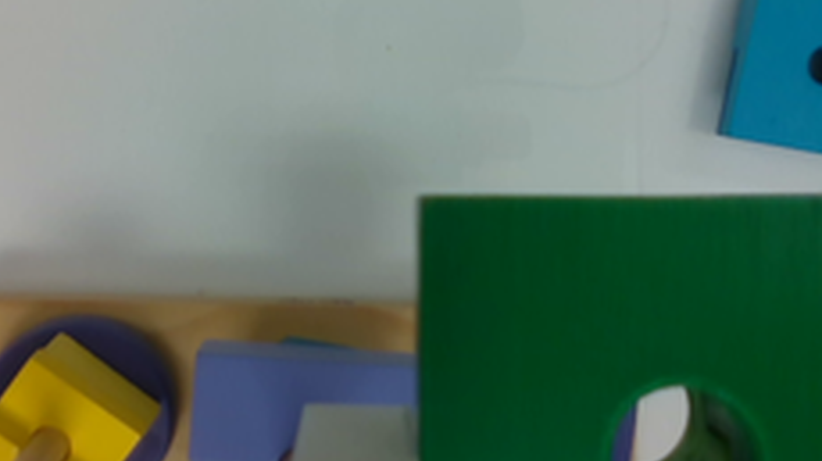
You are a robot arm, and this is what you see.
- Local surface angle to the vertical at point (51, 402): 85°
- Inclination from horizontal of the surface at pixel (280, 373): 4°
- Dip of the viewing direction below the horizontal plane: 82°
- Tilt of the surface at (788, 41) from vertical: 88°
